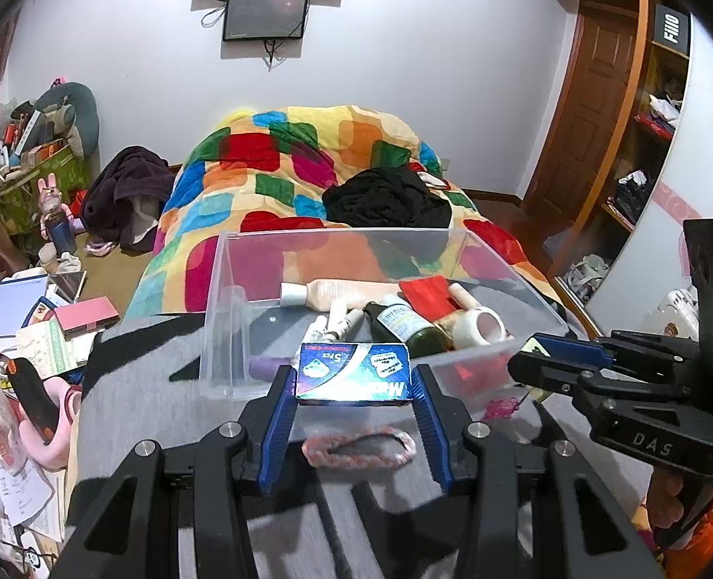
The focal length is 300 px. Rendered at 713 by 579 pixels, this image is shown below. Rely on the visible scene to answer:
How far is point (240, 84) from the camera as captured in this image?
47.37 inches

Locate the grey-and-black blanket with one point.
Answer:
[151,373]

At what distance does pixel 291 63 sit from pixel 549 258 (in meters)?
1.926

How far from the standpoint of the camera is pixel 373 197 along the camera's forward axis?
0.689 meters

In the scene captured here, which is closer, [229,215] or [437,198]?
[229,215]

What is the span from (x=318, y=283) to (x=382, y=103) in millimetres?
1649

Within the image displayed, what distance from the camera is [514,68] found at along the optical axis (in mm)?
1422

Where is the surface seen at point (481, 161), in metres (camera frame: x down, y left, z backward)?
(-0.975, -0.948, -1.983)

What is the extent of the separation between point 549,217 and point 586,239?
81.4 centimetres

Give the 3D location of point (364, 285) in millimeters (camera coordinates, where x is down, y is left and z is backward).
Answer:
(-4, -7, -298)

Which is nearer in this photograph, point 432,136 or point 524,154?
point 432,136

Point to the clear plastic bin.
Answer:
(239, 295)

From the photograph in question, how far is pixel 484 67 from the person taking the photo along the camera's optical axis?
4.631 ft

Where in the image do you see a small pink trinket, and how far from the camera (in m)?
(502, 405), 0.203 m

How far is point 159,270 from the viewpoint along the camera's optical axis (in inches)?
16.42

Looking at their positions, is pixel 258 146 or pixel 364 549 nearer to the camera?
pixel 364 549

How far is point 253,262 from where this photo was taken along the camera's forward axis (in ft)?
0.852

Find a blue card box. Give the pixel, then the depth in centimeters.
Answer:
(353, 379), 11.9 centimeters

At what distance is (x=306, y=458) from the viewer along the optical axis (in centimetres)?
16.8

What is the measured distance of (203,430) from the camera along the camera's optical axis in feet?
0.545

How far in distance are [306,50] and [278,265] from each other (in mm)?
1525

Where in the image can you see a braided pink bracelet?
(358,448)
